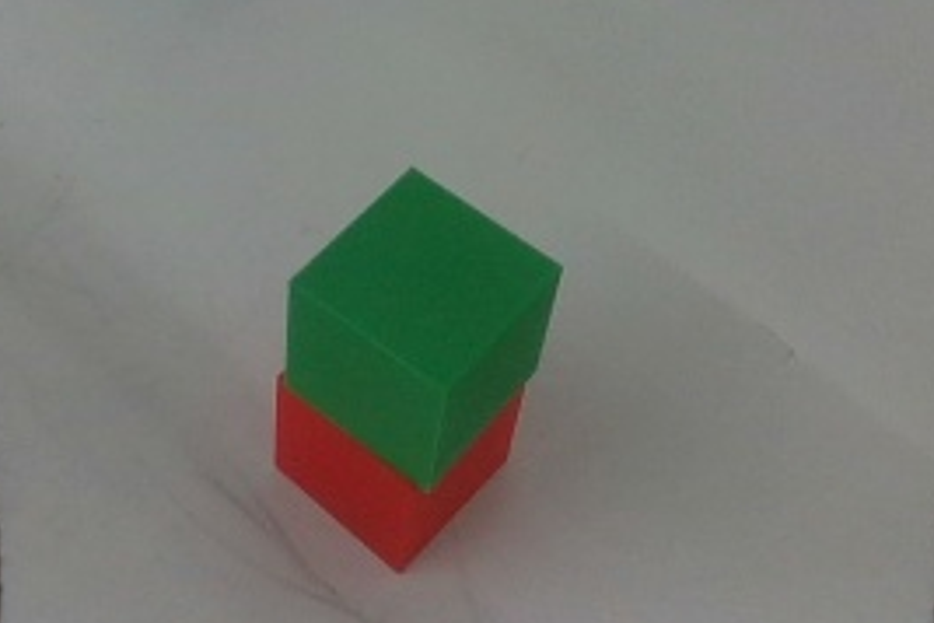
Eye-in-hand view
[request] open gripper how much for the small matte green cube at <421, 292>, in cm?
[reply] 6.4 cm
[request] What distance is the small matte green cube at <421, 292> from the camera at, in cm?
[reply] 38.4 cm
